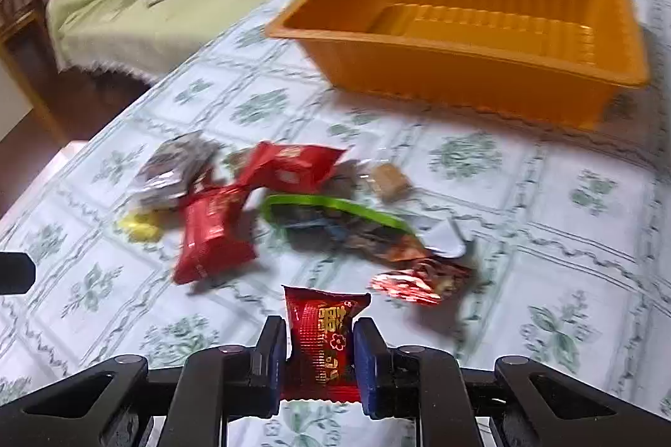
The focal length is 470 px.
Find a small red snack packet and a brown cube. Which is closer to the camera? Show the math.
Small red snack packet: pixel (324, 316), depth ≈ 13.7 cm
Brown cube: pixel (390, 179), depth ≈ 28.7 cm
Depths: 13.7 < 28.7
Closer: small red snack packet
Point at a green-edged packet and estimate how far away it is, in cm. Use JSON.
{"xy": [332, 222], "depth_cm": 25.8}
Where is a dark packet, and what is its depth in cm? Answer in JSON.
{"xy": [175, 171], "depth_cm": 30.1}
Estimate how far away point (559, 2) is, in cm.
37.5
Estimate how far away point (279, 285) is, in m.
0.264
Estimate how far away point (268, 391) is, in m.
0.089
